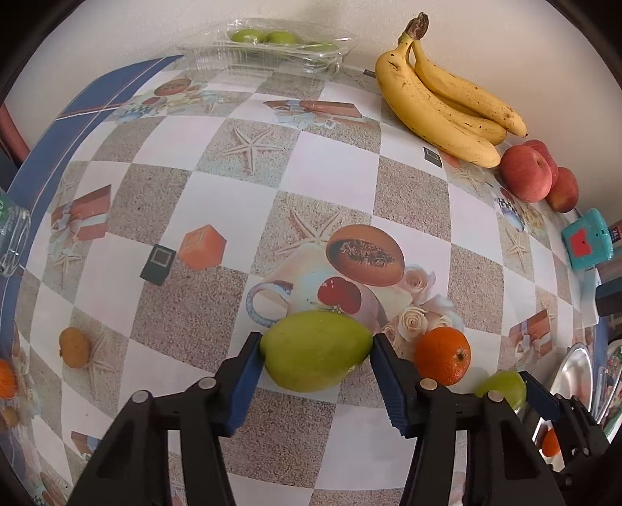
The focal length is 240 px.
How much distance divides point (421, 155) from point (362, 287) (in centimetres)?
14.2

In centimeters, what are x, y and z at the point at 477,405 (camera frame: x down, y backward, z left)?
(4.8, -6.2, -5.9)

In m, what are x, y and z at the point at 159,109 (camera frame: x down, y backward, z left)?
(-0.169, -0.164, 0.161)

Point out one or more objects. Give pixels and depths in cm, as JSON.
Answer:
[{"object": "green fruit", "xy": [316, 356], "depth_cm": 9.7}, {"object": "tablecloth", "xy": [218, 179], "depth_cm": 14.9}]

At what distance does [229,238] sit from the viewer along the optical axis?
14.0 centimetres

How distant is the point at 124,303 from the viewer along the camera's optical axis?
11.7 centimetres

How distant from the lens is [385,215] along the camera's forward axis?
160 mm

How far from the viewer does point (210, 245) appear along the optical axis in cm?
13.7

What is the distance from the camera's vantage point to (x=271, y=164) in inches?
6.22

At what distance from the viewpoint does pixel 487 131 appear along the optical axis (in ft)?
0.611

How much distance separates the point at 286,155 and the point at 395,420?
6.93 inches

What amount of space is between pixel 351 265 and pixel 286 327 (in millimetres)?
63

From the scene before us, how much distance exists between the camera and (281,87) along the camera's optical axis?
197 mm

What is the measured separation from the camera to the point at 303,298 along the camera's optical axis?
13.7 centimetres

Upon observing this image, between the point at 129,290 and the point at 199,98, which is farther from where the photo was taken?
the point at 199,98

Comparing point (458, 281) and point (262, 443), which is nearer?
point (262, 443)

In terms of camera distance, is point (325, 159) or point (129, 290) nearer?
point (129, 290)

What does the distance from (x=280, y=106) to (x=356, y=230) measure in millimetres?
145
